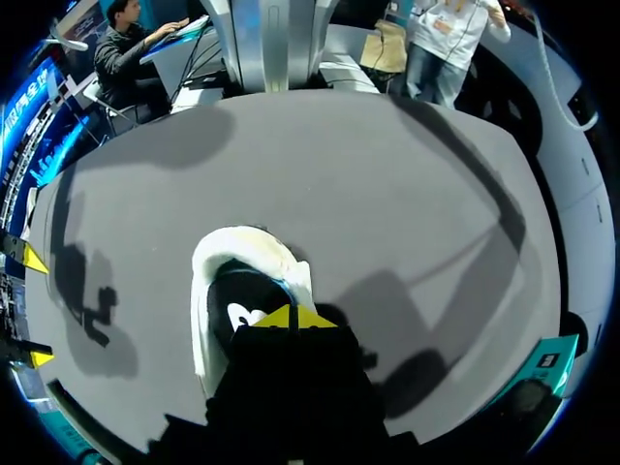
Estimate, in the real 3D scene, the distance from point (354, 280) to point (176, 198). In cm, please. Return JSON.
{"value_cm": 23.1}
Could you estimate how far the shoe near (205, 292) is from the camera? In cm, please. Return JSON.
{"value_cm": 10.8}
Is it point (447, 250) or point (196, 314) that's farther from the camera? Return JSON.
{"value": "point (447, 250)"}
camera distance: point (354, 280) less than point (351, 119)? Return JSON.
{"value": true}
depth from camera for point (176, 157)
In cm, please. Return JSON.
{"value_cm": 24.0}
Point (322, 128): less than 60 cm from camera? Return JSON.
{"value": true}
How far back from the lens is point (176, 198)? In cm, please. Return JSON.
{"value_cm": 22.1}
